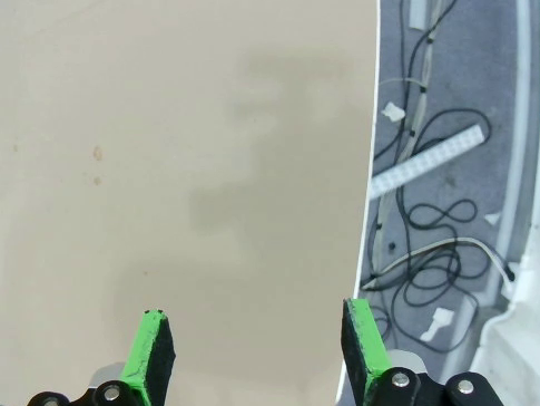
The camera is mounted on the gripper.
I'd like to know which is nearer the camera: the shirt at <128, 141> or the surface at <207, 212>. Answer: Shirt not visible.
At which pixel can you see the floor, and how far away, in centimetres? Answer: <450, 179>, 130.0 cm
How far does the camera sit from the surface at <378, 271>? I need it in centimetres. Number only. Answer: 134.9
